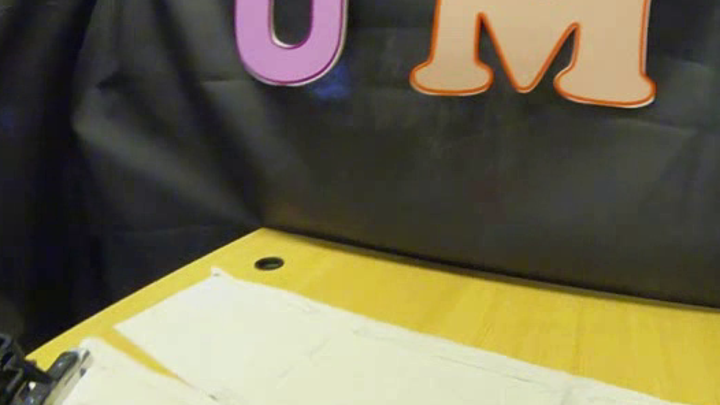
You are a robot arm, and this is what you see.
Tell which is farther away: pixel (645,240) or pixel (500,378).
A) pixel (500,378) B) pixel (645,240)
-> B)
Tell me if pixel (345,286) is beyond 200 cm from the camera.
A) No B) Yes
-> A)
Quick one: depth of pixel (267,361)?
A) 14.8 cm B) 51.1 cm C) 7.9 cm D) 27.5 cm
-> B)
Assess if pixel (470,174) is at a larger distance from the camera than pixel (494,401).
A) Yes B) No
-> A)
Could you estimate how far pixel (366,204) is from the camera?
A) 73.2 cm B) 33.4 cm C) 15.3 cm D) 160.1 cm
-> A)
